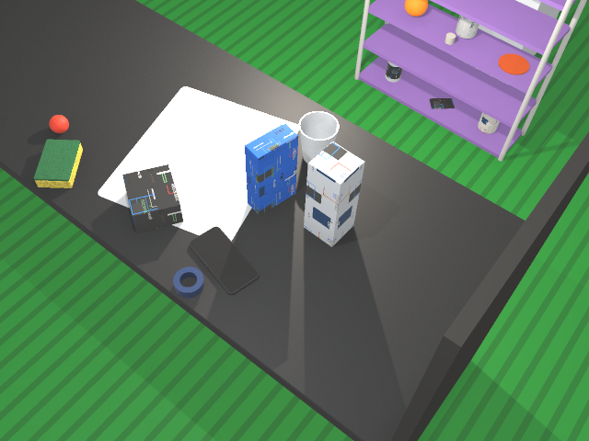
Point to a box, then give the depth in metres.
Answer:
(153, 198), 1.223 metres

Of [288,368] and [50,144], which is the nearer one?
[288,368]

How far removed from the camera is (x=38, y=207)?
2.064 meters

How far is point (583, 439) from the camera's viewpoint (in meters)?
1.677

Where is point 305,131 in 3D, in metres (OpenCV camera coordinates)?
(0.022, -0.186, 1.341)

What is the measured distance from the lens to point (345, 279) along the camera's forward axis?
119.7 cm

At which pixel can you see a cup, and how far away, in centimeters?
[317, 130], 135.4 centimeters

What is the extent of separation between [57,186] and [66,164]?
47 mm

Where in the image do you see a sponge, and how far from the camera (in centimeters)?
(58,163), 130.3 centimeters

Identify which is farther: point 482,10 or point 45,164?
point 482,10

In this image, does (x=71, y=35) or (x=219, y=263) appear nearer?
(x=219, y=263)

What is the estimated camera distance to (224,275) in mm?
1185

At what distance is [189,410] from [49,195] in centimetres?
71.6

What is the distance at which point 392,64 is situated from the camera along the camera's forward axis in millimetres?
2372

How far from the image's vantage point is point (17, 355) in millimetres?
1769

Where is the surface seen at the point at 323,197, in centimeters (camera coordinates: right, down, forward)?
(5.2, -4.0, 114.5)

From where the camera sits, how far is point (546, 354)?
1.815 metres

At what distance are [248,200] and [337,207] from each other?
0.746 ft

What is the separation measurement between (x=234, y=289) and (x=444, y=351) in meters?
0.579

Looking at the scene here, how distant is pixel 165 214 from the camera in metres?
1.225
